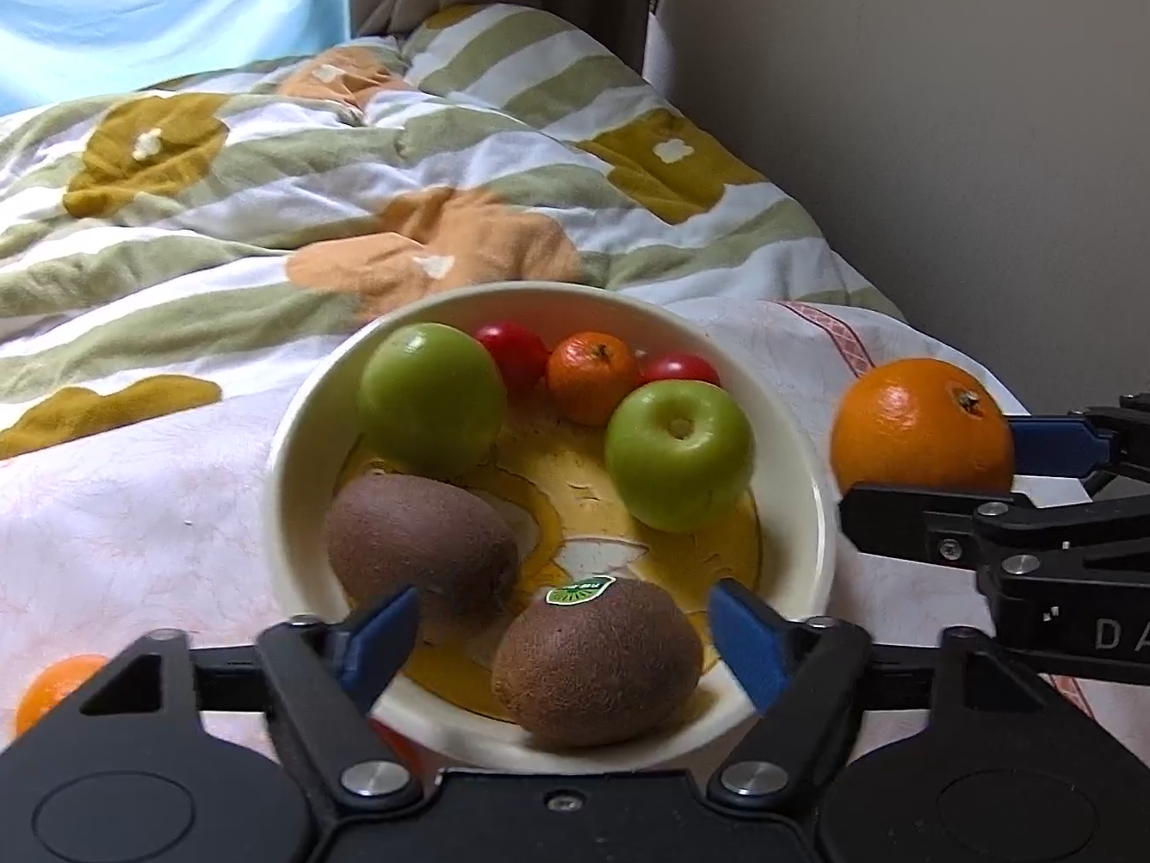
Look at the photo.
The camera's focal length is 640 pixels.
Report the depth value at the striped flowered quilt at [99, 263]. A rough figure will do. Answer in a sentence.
The z-distance from the camera to the striped flowered quilt at [99, 263] is 540 mm.
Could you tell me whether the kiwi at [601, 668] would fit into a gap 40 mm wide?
Nope.
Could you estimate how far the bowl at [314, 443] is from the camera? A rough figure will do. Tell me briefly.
The bowl at [314, 443] sits 221 mm from the camera.
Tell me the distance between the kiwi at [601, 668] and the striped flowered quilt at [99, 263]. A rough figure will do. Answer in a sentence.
The striped flowered quilt at [99, 263] lies at a distance from the kiwi at [601, 668] of about 691 mm.
